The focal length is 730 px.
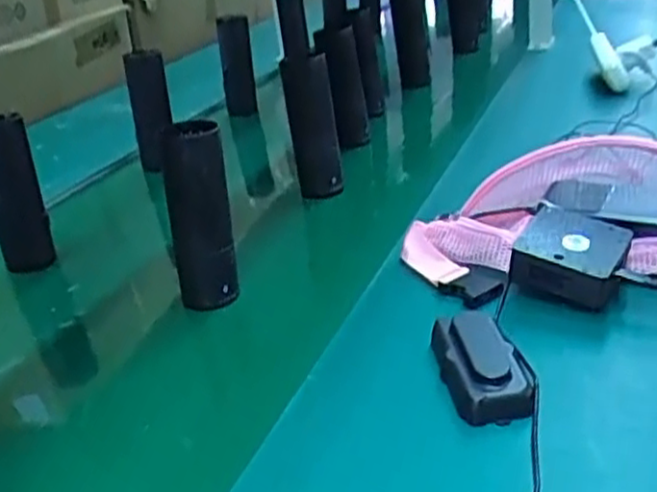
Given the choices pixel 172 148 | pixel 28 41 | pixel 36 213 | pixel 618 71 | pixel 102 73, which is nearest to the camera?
pixel 172 148

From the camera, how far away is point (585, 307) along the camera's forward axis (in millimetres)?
577

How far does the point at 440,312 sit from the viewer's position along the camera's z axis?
577mm

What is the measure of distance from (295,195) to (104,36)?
85.6 centimetres

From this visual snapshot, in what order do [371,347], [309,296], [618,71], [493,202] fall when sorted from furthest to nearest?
[618,71]
[309,296]
[493,202]
[371,347]

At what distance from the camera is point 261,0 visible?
186.5 cm

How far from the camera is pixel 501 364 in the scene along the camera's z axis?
0.491 m

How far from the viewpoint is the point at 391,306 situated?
59.3 cm

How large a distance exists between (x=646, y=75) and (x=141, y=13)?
1.087 meters

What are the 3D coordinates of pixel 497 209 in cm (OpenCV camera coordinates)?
(16.1, -3.4, 70.0)

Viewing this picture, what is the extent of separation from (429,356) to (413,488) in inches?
4.46

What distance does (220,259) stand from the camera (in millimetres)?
652

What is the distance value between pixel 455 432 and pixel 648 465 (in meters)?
0.123

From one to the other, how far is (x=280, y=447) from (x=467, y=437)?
121mm

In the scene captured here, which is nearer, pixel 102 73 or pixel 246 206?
pixel 246 206

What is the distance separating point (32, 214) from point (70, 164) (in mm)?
472

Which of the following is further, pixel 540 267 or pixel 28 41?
pixel 28 41

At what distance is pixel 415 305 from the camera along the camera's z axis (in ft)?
1.939

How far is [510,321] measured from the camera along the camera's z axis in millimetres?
561

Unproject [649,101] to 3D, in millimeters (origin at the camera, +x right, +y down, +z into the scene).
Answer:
(434, -196, 997)

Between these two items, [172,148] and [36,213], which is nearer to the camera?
[172,148]

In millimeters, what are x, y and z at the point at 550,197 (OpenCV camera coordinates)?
(197, -43, 653)

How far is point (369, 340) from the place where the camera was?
22.05 inches
